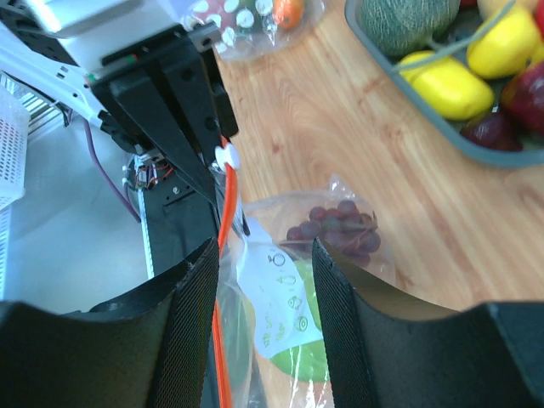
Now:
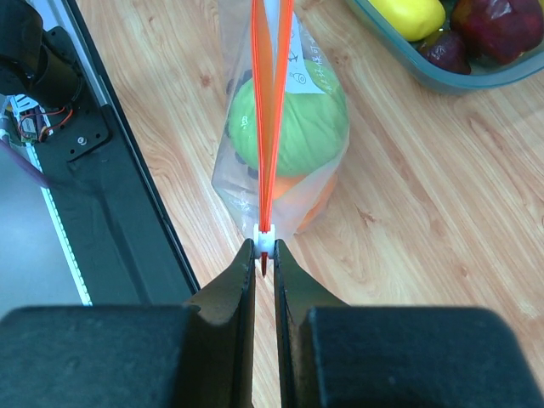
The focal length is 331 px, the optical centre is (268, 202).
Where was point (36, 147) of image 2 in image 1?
[144, 193]
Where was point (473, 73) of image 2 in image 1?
[524, 150]
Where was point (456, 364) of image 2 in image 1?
on the gripper
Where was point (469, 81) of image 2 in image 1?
[504, 158]
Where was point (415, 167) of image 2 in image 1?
[459, 236]
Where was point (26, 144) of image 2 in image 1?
[138, 190]
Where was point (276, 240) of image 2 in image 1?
moved
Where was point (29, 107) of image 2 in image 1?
[145, 162]
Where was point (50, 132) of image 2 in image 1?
[156, 182]
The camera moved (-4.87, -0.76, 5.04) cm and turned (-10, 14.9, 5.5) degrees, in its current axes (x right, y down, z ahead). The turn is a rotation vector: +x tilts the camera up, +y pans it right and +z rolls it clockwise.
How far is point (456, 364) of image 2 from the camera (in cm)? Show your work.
In image 1: it moves with the camera, so can't triangulate
Depth ≈ 3.0 cm
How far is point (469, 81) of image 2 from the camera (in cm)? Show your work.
In image 1: (504, 158)
Lens distortion: small
Without the rotation = (504, 158) rotated by (10, -14.9, -5.5) degrees = (392, 90)
Disparity in x = 392 - 469 = -77 px
Pixels from centre = 392 - 268 = 124 px
Depth = (focal length · move right - pixels from centre · move ahead) / disparity = (331 · (-4.87) - 124 · 5.04) / (-77) = (-1611.97 - 624.96) / (-77) = -2236.93 / (-77) = 29.1 cm
